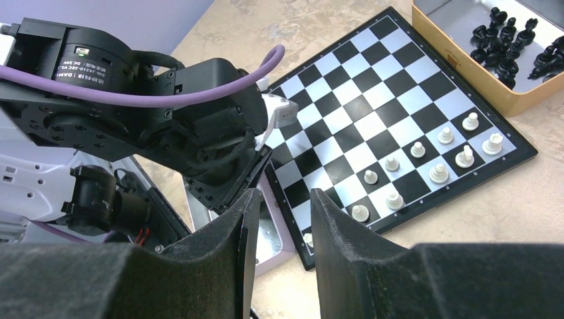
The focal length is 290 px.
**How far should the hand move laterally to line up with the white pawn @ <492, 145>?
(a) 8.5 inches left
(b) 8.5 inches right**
b

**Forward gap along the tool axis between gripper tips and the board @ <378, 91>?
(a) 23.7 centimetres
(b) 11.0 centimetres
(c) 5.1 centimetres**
a

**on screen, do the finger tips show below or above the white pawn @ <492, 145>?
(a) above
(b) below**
b

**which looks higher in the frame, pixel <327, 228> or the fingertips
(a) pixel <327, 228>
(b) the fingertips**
b

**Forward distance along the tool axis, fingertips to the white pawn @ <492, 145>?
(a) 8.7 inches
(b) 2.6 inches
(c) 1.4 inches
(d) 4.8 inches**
d

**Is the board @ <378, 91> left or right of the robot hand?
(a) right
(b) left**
a

